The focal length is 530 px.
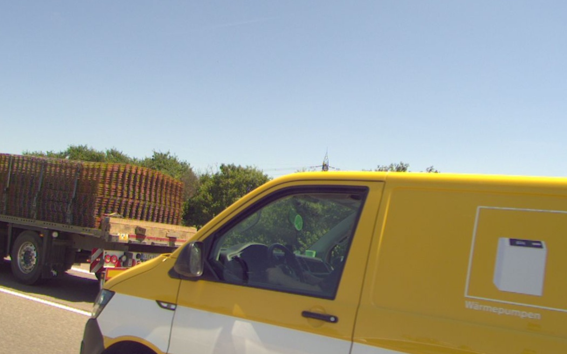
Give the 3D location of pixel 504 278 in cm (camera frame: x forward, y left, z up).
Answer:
(223, -93, -41)

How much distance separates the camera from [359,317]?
2.49 m

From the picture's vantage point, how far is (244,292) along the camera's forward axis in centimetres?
317

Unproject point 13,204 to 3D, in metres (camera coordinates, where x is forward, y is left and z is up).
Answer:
(10.56, 5.44, -0.54)

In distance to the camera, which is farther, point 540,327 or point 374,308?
point 374,308

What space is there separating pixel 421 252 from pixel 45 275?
791cm

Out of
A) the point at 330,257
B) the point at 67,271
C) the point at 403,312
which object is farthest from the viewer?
the point at 67,271

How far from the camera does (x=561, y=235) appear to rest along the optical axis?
2257 mm

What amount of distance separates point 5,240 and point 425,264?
361 inches

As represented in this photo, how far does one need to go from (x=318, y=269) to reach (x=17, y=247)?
9.46 metres

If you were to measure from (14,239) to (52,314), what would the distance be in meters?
3.43

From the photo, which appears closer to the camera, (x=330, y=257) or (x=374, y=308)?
(x=374, y=308)

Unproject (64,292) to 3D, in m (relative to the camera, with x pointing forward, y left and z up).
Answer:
(9.45, 4.00, -2.03)

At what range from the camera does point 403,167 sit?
17.3 metres

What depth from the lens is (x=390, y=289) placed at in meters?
2.97

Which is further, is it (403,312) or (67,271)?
(67,271)

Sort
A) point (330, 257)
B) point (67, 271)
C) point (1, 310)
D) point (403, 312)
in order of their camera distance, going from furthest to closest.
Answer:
point (67, 271) > point (1, 310) > point (330, 257) > point (403, 312)

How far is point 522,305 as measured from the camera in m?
2.16

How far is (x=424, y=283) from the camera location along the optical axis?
390 centimetres

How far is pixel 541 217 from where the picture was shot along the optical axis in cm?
232

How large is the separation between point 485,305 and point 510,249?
0.29 m

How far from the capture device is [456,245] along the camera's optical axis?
382 centimetres

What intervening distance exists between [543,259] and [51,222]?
9425mm
